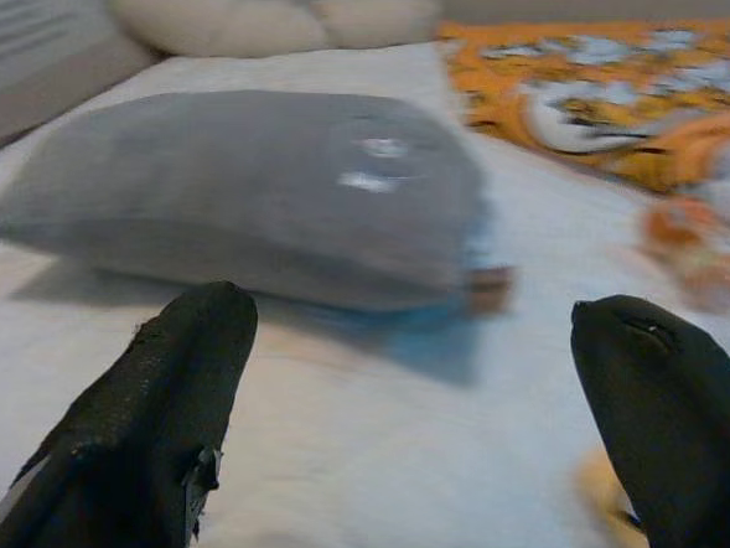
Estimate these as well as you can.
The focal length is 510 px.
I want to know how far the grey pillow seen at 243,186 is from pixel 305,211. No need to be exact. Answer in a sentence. distance from the grey pillow seen at 243,186 to pixel 305,211 is roughly 5 centimeters
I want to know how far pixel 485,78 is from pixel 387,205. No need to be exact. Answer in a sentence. distance from pixel 485,78 to pixel 387,205 is roughly 67 centimeters
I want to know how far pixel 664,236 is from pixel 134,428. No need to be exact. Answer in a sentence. distance from pixel 664,236 to pixel 134,428 is roughly 48 centimeters
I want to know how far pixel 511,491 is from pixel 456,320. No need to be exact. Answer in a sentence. distance from pixel 511,491 to pixel 456,320 is roughly 14 centimeters
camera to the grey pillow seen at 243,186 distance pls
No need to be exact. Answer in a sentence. The z-distance from the camera to the grey pillow seen at 243,186 is 36 centimeters.
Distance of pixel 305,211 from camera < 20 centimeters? no
